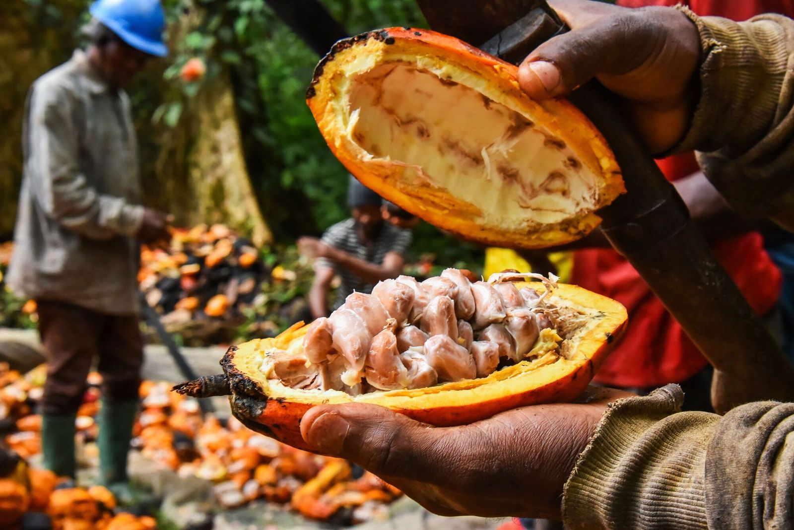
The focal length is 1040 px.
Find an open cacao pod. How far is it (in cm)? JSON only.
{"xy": [439, 396], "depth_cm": 41.6}
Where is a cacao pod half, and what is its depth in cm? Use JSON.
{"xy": [433, 400], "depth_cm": 41.4}
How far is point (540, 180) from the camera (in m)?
0.479
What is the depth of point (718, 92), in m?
0.474
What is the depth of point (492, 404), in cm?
41.4
